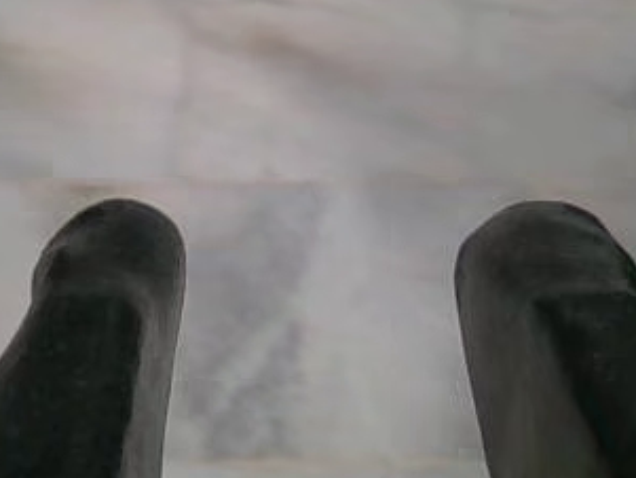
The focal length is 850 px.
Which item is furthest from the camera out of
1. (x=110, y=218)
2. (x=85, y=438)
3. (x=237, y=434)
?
(x=237, y=434)

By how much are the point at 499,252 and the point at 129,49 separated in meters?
0.74

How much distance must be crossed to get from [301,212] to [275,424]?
0.18m

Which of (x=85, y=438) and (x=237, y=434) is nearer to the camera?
(x=85, y=438)

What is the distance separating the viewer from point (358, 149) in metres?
0.76

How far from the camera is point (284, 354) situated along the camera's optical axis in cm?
68.3

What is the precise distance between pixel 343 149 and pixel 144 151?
0.18 metres

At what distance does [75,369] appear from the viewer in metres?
0.06

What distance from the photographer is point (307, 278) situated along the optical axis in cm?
70.7

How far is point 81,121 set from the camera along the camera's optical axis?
0.76m

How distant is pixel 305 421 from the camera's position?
66.8 centimetres

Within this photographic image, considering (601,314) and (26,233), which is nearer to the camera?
(601,314)

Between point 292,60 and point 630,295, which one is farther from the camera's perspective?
point 292,60

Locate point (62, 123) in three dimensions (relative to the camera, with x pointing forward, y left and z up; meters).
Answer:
(0.759, 0.236, 0.105)

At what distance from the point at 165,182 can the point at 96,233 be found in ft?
2.18

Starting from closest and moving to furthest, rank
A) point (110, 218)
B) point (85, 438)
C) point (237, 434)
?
point (85, 438)
point (110, 218)
point (237, 434)

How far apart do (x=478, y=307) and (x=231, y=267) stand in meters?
0.62

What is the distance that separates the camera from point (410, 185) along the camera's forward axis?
0.75 meters

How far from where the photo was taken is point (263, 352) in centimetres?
68.3

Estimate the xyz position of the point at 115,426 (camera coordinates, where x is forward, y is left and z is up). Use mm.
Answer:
(61, 15, -14)

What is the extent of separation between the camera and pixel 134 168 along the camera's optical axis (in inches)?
29.31

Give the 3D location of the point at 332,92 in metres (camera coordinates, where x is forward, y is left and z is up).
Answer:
(0.778, -0.011, 0.134)

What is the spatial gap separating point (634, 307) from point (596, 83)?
0.77m
